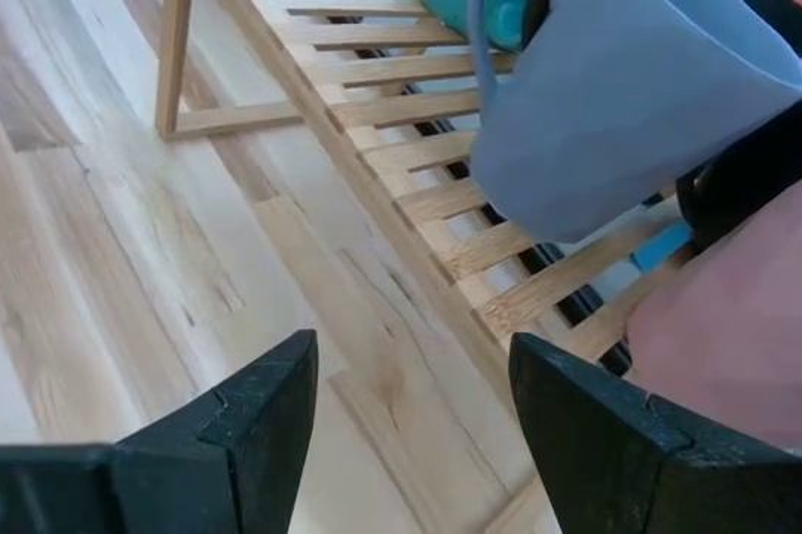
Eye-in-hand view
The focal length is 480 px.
EE vertical move in image to aim at the pale blue mug at column 633, row 120	up
the pale blue mug at column 633, row 120 depth	0.167 metres
lateral correction for the pale blue mug at column 633, row 120	right
